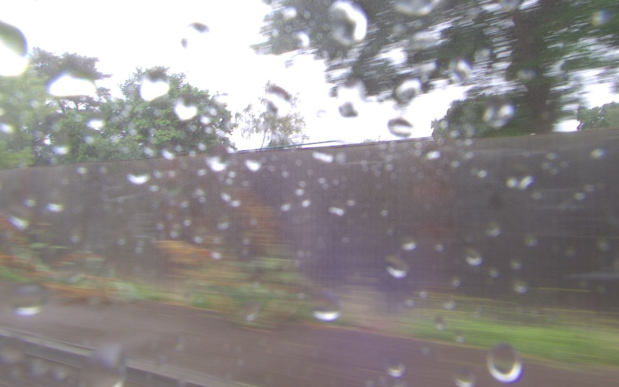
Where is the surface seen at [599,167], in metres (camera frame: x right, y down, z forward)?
(2.62, -0.22, 4.45)

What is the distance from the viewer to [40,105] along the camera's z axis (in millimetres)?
17138

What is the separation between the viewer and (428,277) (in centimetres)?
536

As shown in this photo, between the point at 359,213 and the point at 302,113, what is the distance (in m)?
73.9

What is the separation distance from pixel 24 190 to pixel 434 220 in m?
8.02

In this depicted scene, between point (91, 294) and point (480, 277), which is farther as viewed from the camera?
point (91, 294)

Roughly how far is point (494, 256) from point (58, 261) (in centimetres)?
660

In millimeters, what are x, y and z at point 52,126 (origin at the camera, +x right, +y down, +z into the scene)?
(-30398, -7689, 57164)

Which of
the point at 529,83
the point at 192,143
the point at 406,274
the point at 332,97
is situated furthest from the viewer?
the point at 192,143

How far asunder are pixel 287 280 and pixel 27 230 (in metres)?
6.31

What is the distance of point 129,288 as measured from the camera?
6.99m

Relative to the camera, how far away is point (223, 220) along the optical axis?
6927 millimetres

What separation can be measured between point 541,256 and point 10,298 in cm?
709

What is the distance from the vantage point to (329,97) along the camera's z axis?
1466cm

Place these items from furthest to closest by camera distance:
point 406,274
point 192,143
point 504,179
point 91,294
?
1. point 192,143
2. point 91,294
3. point 406,274
4. point 504,179

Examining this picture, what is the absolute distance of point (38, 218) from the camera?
839 centimetres

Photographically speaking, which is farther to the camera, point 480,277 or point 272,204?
point 272,204

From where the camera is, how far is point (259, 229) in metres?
6.05

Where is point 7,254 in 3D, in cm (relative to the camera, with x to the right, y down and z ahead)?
(-508, 99, 806)

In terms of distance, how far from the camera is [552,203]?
473cm

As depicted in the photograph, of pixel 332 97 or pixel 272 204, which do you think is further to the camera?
pixel 332 97

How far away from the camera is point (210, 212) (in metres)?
7.02

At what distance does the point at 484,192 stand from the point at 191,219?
4.17 metres
